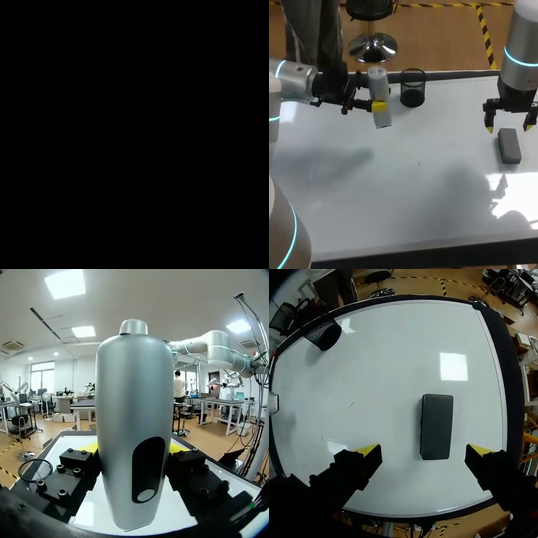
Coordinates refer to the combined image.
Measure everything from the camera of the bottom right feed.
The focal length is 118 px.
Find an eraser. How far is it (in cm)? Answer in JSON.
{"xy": [437, 420], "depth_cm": 17.7}
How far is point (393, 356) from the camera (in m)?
0.222
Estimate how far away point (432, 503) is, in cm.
21.3
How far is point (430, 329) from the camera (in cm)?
23.0
